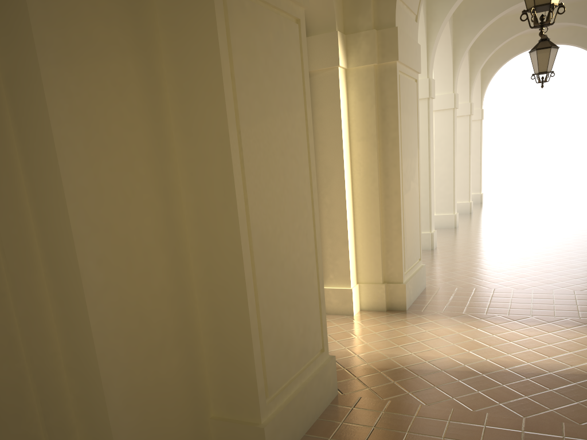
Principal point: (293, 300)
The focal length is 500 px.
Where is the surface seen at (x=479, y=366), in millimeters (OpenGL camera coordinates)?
(2050, -731, -5532)

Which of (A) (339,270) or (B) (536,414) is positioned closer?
(B) (536,414)

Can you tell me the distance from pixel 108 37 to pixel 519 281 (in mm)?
7896

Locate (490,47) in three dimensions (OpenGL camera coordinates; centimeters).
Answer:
(686, 877, -1745)

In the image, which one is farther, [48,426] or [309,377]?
[309,377]

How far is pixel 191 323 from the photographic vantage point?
12.3 ft

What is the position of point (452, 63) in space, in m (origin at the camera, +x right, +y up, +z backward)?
(4.60, 6.87, -14.57)

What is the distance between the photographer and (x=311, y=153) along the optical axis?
448 cm

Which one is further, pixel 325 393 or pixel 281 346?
pixel 325 393

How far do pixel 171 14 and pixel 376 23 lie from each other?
4.57 m

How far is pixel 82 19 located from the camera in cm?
276

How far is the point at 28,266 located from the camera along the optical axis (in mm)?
2855

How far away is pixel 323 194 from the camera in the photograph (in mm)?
7469

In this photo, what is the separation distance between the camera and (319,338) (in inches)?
189

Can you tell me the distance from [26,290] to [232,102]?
1.73m

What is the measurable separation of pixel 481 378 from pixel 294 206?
2.72 m

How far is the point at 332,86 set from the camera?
6.98 meters

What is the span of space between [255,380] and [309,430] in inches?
41.0

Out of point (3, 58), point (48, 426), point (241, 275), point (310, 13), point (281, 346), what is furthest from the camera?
point (310, 13)

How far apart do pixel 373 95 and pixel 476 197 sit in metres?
17.0

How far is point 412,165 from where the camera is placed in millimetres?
7973

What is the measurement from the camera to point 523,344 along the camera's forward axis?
6031 millimetres

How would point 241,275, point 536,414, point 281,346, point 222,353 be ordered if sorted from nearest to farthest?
point 241,275
point 222,353
point 281,346
point 536,414
